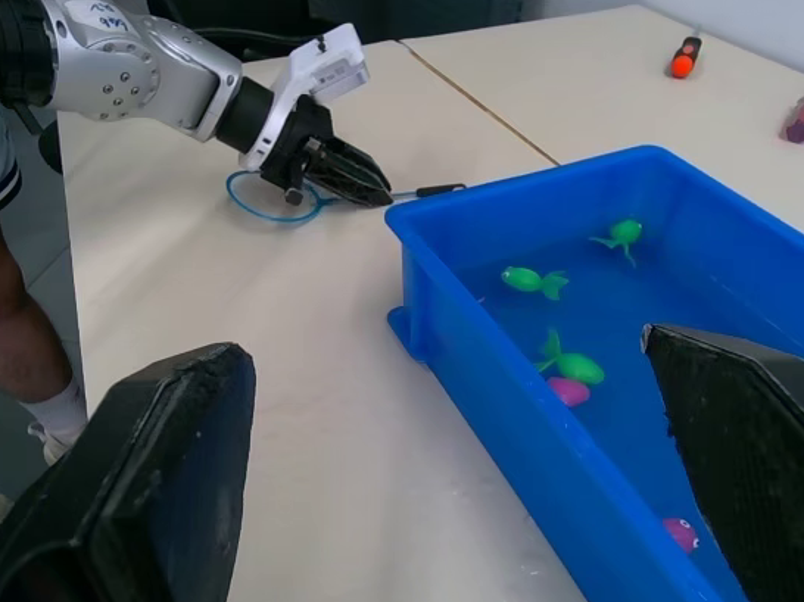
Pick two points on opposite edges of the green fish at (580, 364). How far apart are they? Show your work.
Real size ~ 3.7 cm
Endpoints: (542, 348), (604, 375)
Apparent size = sqrt((604 - 542)**2 + (375 - 348)**2) = 68 px
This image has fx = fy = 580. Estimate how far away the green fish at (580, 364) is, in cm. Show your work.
Depth = focal length * real size / apparent size = 580 * 3.7 / 68 = 31.6 cm
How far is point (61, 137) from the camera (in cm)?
50.7
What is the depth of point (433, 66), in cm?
63.7
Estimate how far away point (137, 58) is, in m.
0.33
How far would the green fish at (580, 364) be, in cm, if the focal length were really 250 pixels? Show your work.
Depth = focal length * real size / apparent size = 250 * 3.7 / 68 = 13.6 cm
